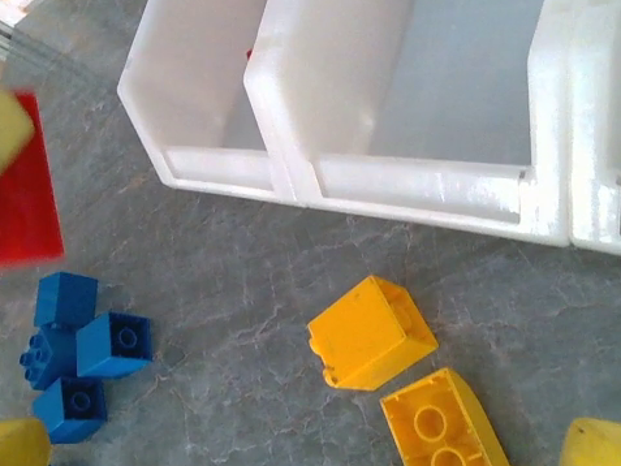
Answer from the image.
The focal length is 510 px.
From the lens, the surface at (201,272) is about 0.33 m away.
The depth of the held red lego near (11,198) is 0.18 m.
The actual distance between the surface at (529,369) and the held red lego near (11,198) is close to 0.20 m.
Ranking the surface at (538,319) and the surface at (276,422) by depth, the farther comes out as the surface at (276,422).
From the camera's viewpoint, the closer of the surface at (64,132) and the surface at (529,369) is the surface at (529,369).
The segment joining the surface at (276,422) and the surface at (538,319) has a length of 0.14 m.
